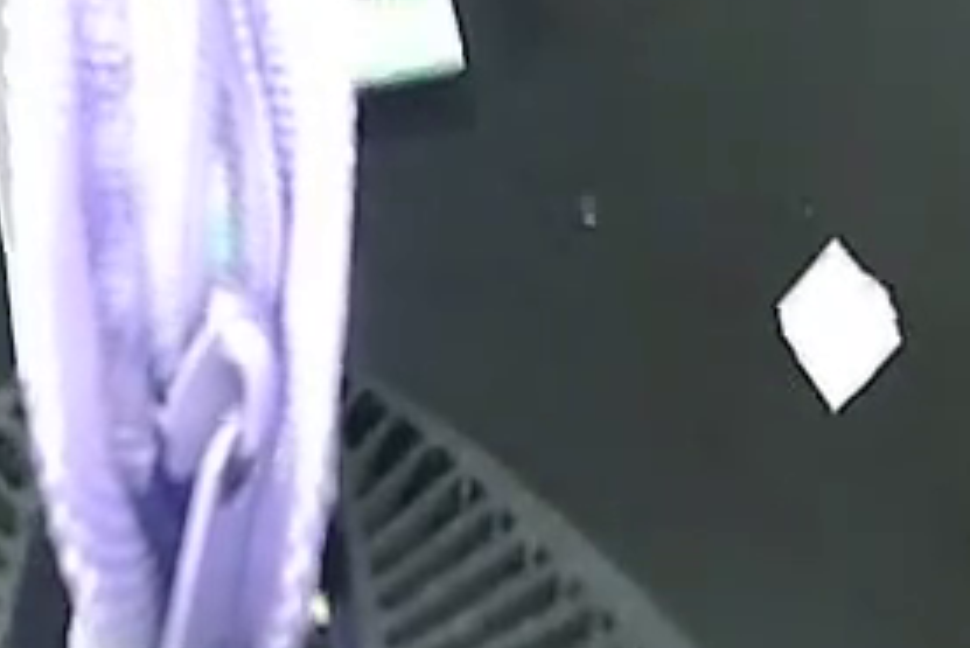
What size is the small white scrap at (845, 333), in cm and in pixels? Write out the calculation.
Actual size ≈ 2.4 cm
Edges: (796, 285), (878, 366)
Size in the image = √((878 − 796)² + (366 − 285)²) = 115 px
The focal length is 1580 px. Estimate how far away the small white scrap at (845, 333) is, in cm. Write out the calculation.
Depth = focal length × actual size ÷ size in the image = 1580 × 2.4 ÷ 115 = 33.0 cm
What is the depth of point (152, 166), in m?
0.108
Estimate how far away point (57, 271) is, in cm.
10.4
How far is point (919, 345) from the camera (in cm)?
33.9
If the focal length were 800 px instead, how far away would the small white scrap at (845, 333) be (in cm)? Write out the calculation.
Depth = focal length × actual size ÷ size in the image = 800 × 2.4 ÷ 115 = 16.7 cm
